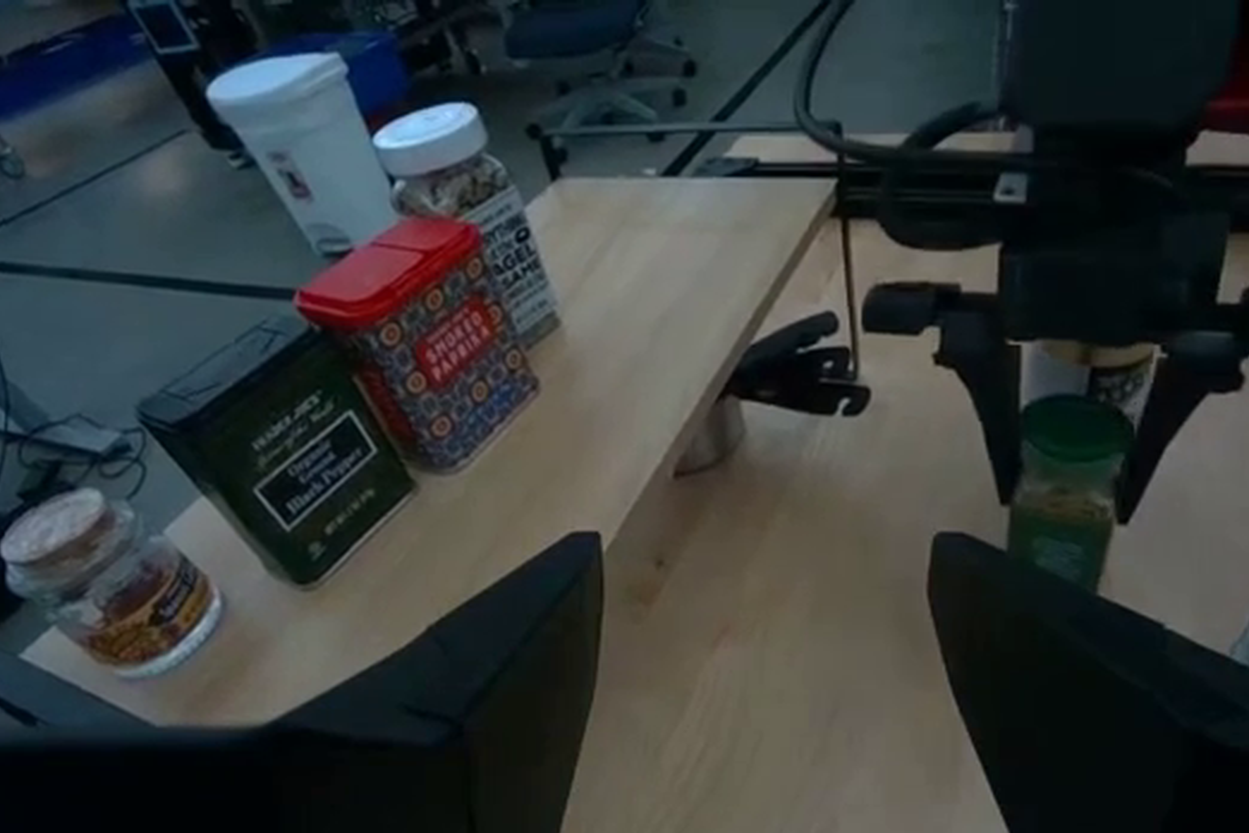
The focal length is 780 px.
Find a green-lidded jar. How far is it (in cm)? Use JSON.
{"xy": [1065, 487], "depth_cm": 33.2}
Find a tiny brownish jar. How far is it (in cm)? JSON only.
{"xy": [111, 582], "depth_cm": 25.1}
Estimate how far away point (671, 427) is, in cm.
31.5
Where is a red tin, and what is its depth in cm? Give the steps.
Position in the image: (417, 336)
Edges: (369, 244), (504, 427)
Apparent size = √((504 - 369)² + (427 - 244)²) = 227 px
Physical size ≈ 8.9 cm
Distance from the camera = focal length · physical size / apparent size = 780 · 8.9 / 227 = 30.6 cm
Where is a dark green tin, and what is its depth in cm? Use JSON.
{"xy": [283, 451], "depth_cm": 26.6}
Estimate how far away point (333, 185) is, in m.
2.56
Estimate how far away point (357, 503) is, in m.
0.29
